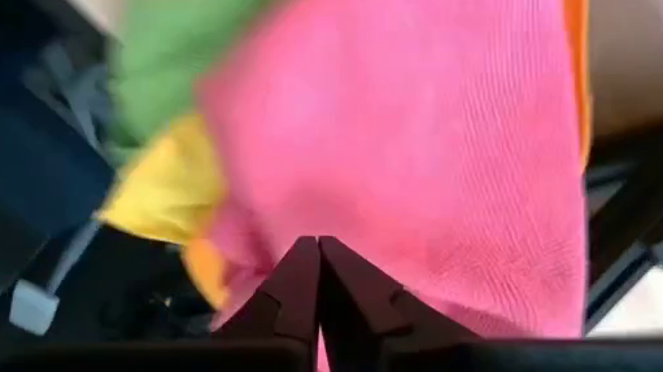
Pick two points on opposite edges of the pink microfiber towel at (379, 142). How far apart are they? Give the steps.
Physical size ≈ 13.0 cm
Opposite edges: (214, 142), (578, 142)
Size in pixels = 578 - 214 = 364 px
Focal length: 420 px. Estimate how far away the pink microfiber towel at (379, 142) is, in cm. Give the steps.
Depth = focal length × physical size / size in pixels = 420 × 13.0 / 364 = 15.0 cm
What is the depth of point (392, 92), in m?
0.150
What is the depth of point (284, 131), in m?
0.157
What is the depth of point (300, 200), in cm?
16.3
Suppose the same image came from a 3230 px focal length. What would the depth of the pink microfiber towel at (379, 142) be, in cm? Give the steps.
Depth = focal length × physical size / size in pixels = 3230 × 13.0 / 364 = 115.4 cm
